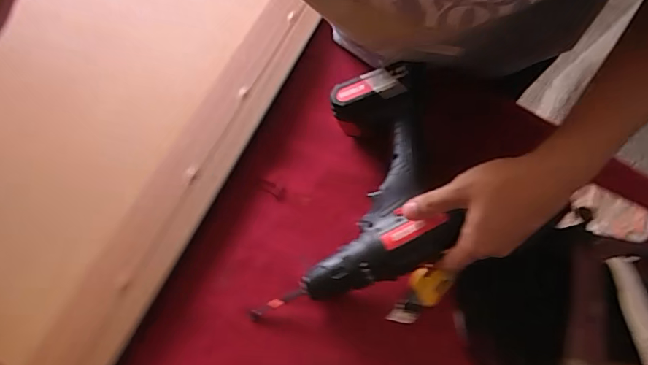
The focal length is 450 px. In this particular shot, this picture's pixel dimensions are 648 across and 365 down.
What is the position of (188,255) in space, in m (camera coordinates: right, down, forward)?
(-0.145, 0.078, 0.489)

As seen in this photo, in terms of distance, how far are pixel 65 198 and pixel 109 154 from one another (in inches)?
2.96

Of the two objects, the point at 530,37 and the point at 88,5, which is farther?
the point at 88,5

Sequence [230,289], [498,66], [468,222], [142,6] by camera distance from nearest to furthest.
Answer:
1. [468,222]
2. [230,289]
3. [498,66]
4. [142,6]

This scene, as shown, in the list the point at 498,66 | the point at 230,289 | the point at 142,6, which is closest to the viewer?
the point at 230,289

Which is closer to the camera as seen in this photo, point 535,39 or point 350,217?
point 350,217

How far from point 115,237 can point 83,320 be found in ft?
0.301

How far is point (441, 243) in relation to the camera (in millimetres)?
407

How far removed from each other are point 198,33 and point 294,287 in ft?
1.277

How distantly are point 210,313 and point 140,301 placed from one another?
7.3 cm

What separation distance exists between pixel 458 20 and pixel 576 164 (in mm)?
138

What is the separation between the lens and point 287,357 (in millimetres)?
442

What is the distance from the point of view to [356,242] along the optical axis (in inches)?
17.19

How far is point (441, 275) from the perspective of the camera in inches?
18.09

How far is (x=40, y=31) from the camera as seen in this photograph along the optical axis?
596mm

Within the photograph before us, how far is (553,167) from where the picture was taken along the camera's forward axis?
1.143ft

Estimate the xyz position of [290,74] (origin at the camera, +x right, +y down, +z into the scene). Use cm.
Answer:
(-4.3, -13.8, 58.5)

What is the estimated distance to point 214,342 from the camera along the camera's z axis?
0.454m

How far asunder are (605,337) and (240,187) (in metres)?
0.380

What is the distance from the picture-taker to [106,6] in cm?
66.6

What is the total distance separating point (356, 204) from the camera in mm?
518

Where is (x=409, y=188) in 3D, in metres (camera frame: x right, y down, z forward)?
(0.085, 0.006, 0.457)

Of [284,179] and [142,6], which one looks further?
[142,6]
